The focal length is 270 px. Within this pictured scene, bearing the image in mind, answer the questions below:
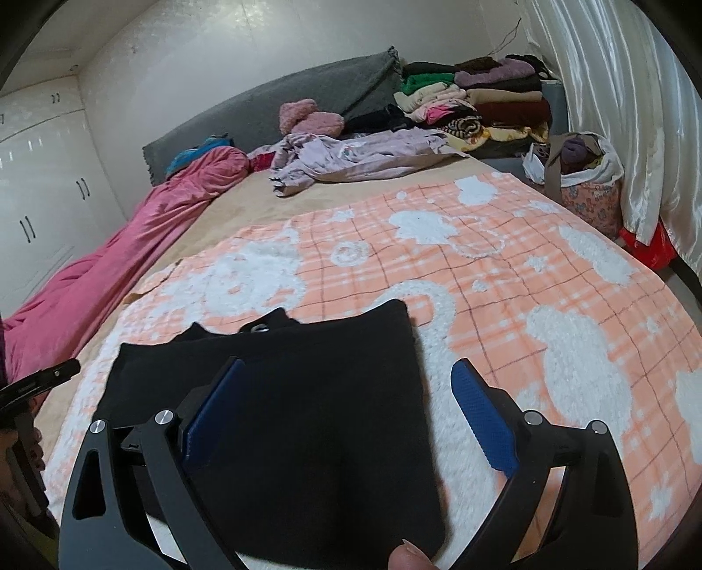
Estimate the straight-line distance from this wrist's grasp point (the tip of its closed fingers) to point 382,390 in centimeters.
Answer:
8.0

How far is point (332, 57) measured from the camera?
147.0cm

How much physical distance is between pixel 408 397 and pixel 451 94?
160.0 cm

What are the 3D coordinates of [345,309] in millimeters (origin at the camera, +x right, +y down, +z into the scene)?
(-4, 25, 306)

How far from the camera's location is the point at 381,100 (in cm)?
153.6

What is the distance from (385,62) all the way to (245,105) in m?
1.060

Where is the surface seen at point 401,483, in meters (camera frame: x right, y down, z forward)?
(0.032, 0.120, 0.130)

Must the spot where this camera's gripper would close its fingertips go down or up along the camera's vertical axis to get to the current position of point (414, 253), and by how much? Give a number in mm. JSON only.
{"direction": "up", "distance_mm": 83}

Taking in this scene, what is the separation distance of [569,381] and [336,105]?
76.85 inches

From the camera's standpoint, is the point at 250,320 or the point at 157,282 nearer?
the point at 250,320

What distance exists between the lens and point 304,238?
481 millimetres

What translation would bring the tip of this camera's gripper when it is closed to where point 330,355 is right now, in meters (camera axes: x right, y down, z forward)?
(-0.018, 0.025, 0.106)

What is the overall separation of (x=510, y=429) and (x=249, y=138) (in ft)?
6.795

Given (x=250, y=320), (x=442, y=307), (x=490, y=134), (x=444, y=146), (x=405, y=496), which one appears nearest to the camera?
(x=405, y=496)

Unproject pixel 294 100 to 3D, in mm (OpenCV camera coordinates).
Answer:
(-385, -1318, 1533)

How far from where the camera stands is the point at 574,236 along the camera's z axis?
284 mm

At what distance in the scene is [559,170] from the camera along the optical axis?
34.60 inches

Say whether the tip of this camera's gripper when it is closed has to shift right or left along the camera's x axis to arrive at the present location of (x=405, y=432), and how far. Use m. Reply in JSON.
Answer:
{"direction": "right", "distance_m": 0.037}

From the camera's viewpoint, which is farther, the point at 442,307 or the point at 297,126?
the point at 297,126

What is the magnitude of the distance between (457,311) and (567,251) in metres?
0.195

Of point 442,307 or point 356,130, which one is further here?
point 356,130

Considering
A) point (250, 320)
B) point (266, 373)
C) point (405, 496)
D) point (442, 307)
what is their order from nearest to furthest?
point (405, 496) → point (266, 373) → point (442, 307) → point (250, 320)

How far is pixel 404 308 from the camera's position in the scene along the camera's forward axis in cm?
24.7

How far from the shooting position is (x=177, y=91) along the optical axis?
145.7cm

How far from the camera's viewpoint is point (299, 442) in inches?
6.90

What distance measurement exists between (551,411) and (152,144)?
2697 millimetres

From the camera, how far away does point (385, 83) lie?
1474 millimetres
